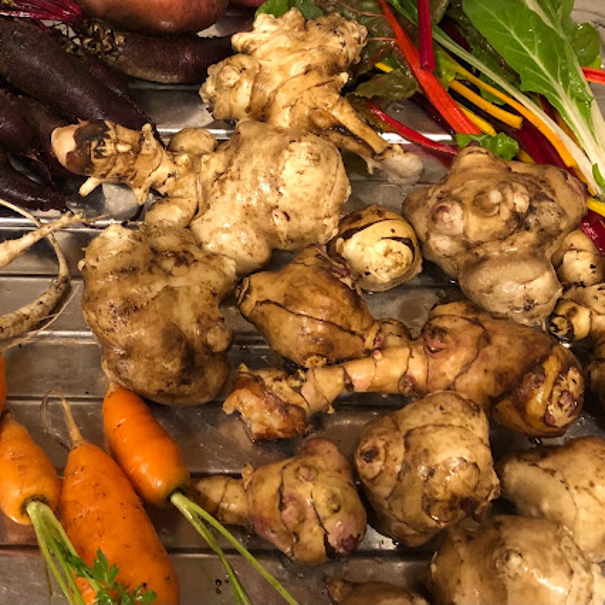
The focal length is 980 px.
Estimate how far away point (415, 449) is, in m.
0.349
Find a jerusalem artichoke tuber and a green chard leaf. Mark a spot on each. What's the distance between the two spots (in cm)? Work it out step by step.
Jerusalem artichoke tuber: at (431, 367), depth ≈ 38.1 cm
Green chard leaf: at (492, 144), depth ≈ 44.7 cm
Offset in the image plane ≈ 10.6 cm
Depth offset = 44.7 - 38.1 = 6.6 cm
Distance = √(offset in the image plane² + depth offset²) = √(10.6² + 6.6²) = 12.5 cm
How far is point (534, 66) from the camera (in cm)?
44.7
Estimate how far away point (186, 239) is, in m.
0.400
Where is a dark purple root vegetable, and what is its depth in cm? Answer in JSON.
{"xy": [51, 73], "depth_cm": 44.2}
